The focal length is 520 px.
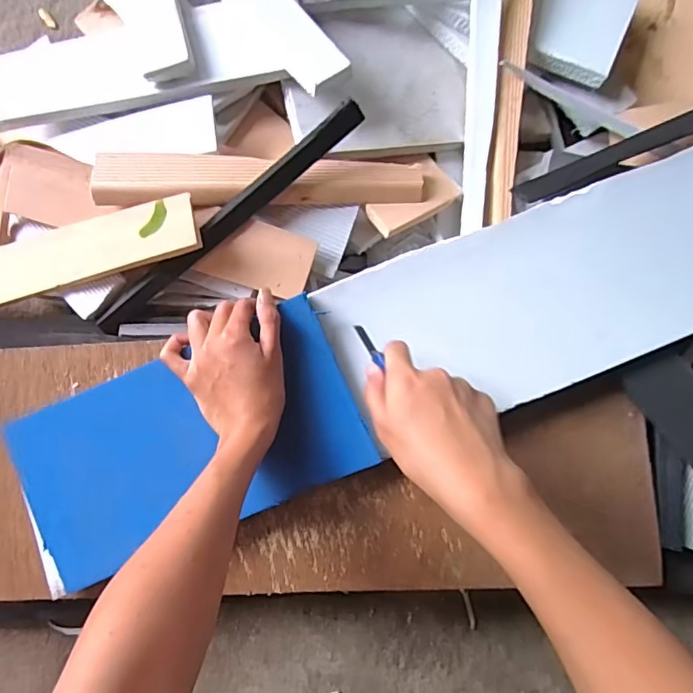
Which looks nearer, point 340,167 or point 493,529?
point 493,529

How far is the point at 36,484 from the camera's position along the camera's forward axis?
1.280ft

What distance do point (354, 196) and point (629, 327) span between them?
24.7 cm

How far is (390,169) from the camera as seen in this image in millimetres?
483

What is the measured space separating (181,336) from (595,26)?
18.43 inches

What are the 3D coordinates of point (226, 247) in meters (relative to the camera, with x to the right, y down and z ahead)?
(-0.109, -0.085, 0.457)

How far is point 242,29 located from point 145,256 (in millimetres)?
221

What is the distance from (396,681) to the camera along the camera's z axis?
50.1cm

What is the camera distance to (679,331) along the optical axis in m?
0.47

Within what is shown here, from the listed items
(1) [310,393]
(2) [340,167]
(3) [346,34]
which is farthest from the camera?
(3) [346,34]

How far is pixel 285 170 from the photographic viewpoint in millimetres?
454

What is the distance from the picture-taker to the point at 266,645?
1.603 ft

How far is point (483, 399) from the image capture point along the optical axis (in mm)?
359

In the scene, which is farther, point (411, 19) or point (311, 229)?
point (411, 19)

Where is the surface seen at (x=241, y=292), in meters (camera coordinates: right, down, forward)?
(-0.100, -0.048, 0.477)

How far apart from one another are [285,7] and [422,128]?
6.26 inches

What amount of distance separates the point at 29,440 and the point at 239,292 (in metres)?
0.22

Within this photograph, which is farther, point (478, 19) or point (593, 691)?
point (478, 19)

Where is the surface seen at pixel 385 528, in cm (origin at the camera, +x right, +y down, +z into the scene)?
(2.9, 15.7, 44.9)

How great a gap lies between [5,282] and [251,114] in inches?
11.28

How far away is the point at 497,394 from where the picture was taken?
448 mm

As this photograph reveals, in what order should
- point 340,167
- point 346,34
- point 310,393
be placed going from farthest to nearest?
point 346,34 > point 340,167 > point 310,393

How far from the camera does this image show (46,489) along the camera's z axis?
1.285ft
